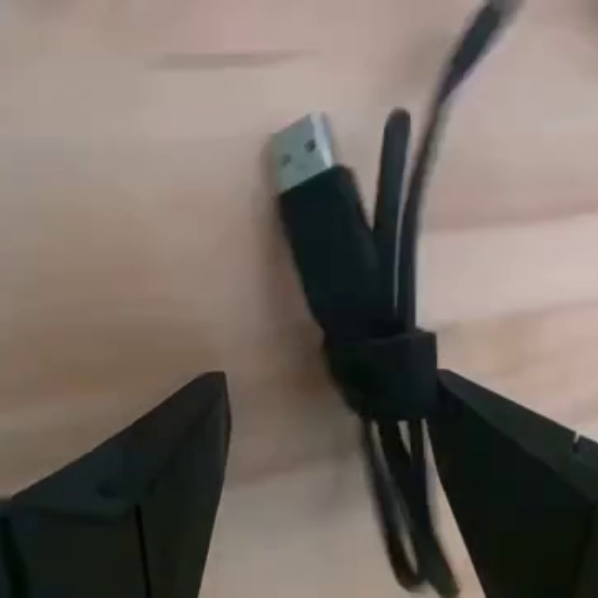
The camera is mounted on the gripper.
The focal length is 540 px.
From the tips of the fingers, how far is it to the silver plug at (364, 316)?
Looks like 1.8 centimetres.
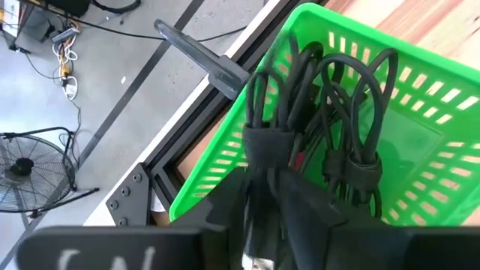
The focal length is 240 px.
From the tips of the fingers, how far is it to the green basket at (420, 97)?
Looks like 9.7 centimetres.
